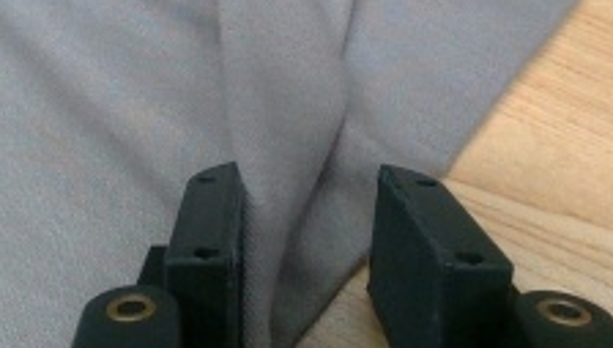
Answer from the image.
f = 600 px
### What's the range from the camera to the spot at pixel (223, 168)? A rough figure will do.
0.10 m

### Which one is farther, camera-wise: the spot at pixel (47, 72) or the spot at pixel (469, 86)?
the spot at pixel (469, 86)

### Determine whether the spot at pixel (132, 215) is located at a distance greater than 0.2 m from the camera. Write 1 for yes and 0 for no.
0

### Compute the depth of the spot at pixel (138, 220) in camera coordinates. A rough figure will do.
0.10 m

### The spot at pixel (565, 212) — depth? A rough figure will do.
0.12 m

### How far apart are the spot at pixel (47, 72) and the spot at pixel (417, 12) in real space, point to point? A rough figure will do.
0.08 m

### Estimate the camera's range to the spot at pixel (417, 12). A rough figure will do.
0.13 m

